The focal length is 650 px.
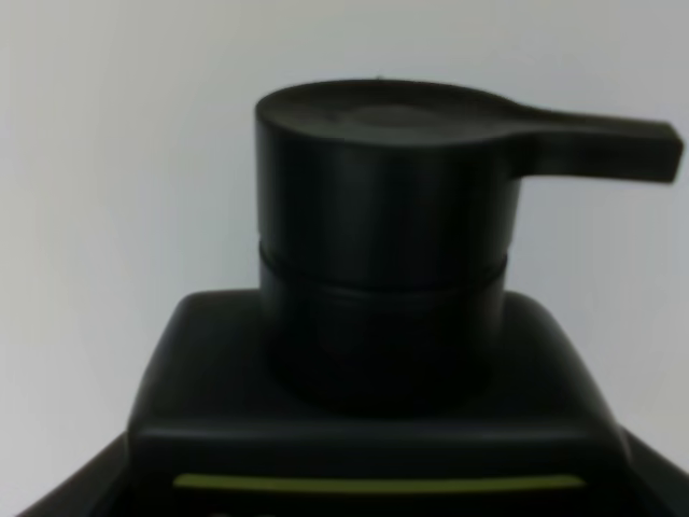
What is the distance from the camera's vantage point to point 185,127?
18.0 cm

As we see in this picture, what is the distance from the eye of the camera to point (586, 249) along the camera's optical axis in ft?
0.613

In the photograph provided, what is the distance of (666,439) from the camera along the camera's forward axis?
19.8 centimetres

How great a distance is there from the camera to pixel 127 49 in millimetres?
175

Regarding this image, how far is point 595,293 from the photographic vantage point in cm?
19.0

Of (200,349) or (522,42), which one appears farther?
(522,42)

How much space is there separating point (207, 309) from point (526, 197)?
0.116 metres

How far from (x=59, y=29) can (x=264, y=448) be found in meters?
0.145

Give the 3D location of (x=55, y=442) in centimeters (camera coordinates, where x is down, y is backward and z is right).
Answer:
(5.4, -20.0, -8.9)

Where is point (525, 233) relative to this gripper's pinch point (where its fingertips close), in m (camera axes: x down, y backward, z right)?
(-0.039, -0.062, 0.047)

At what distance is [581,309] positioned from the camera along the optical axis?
0.191 m

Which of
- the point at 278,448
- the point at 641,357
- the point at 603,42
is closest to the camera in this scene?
the point at 278,448

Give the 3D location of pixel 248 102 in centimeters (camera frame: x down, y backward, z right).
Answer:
(-4.4, -17.8, -2.8)

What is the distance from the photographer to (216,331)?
9.1 centimetres

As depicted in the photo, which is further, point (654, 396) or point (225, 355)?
point (654, 396)

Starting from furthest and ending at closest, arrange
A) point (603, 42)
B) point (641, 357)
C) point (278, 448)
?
1. point (641, 357)
2. point (603, 42)
3. point (278, 448)

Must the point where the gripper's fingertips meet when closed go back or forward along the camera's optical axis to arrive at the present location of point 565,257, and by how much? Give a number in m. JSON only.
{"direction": "forward", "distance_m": 0.064}

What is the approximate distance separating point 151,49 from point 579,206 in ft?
0.408

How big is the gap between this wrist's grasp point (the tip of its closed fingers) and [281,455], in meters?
0.051

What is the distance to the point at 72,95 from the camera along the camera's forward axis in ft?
0.584

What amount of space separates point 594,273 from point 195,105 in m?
0.122

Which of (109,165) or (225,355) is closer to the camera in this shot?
(225,355)

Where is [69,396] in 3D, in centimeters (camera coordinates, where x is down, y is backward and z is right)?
(4.0, -19.8, -8.4)

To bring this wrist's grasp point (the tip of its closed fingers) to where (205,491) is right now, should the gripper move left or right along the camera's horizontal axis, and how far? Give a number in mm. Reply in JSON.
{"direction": "left", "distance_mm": 20}

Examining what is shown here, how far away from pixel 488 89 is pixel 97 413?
5.81 inches

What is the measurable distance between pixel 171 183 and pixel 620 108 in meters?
0.125

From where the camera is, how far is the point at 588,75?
175mm
